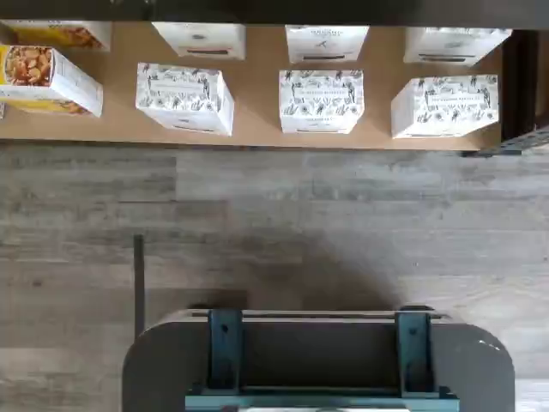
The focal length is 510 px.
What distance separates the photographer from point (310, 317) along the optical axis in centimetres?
73.5

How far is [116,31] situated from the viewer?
3.087 ft

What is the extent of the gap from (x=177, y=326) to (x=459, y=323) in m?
0.372

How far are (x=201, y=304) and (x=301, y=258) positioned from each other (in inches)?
8.48

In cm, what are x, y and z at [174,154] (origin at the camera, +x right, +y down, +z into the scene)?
(-21.4, -12.2, 103.3)

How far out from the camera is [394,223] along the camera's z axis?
3.324ft

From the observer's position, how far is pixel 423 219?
1.012 m

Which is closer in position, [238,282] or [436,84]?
[436,84]

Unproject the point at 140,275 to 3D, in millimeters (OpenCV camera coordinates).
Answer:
(-280, 120, 1026)

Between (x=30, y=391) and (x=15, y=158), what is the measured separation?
0.463 metres

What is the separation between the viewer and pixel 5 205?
1034 millimetres

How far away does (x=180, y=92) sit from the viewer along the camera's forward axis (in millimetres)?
768

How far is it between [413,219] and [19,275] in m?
0.786

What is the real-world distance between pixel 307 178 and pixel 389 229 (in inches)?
7.50

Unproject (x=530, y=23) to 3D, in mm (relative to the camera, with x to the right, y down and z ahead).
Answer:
(160, -123, 333)

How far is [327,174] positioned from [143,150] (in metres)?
0.369

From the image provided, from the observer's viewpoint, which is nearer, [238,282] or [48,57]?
[48,57]

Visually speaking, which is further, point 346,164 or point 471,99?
point 346,164

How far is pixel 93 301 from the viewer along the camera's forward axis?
102.9 cm

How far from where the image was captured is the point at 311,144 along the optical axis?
96.3 cm

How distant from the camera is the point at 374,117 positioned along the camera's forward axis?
0.950m
